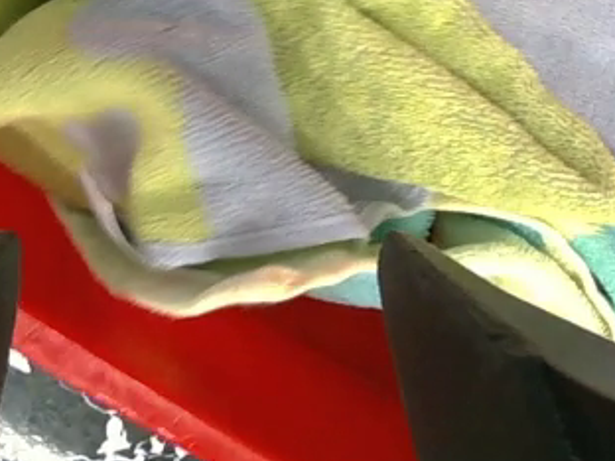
Would the surface at <10, 24> be more than 240 millimetres from the camera in this shot?
no
From the camera, how far is the surface at <330, 385>? I need it in mm.
271 millimetres
Need to know how much deeper the surface at <42, 48> is than the surface at <572, 406>. I need it in mm.
97 millimetres
